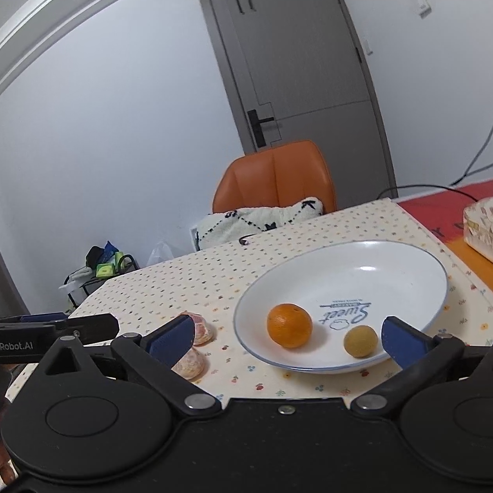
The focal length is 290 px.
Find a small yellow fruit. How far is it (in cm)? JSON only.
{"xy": [359, 341], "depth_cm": 21.8}
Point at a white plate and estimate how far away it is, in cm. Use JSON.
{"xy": [351, 285], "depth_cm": 32.9}
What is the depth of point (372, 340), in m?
0.22
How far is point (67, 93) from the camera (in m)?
1.46
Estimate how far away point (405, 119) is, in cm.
133.7
